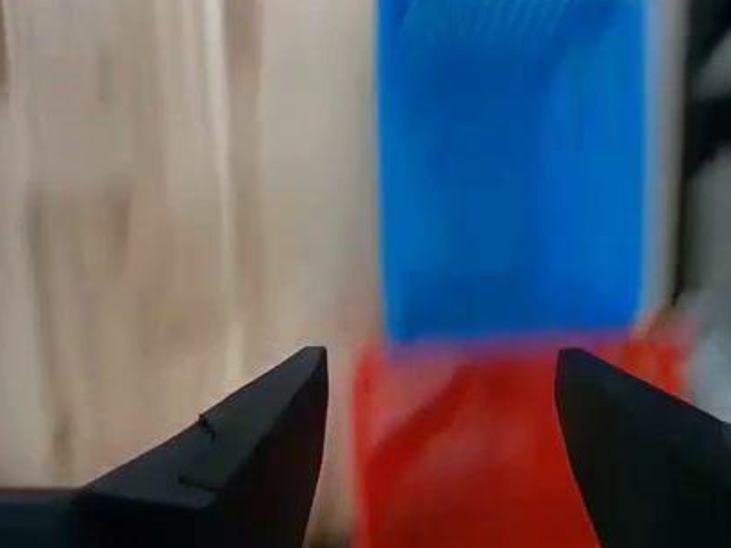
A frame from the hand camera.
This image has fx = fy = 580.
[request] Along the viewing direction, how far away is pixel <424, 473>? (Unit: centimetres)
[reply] Roughly 31.5cm
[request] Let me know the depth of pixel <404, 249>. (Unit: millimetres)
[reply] Roughly 300mm
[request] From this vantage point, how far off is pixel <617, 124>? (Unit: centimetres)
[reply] Roughly 27.5cm
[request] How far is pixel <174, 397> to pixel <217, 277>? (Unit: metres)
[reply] Roughly 0.065m
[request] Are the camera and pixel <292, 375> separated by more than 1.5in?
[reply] Yes
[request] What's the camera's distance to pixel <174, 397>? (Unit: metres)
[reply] Roughly 0.299m
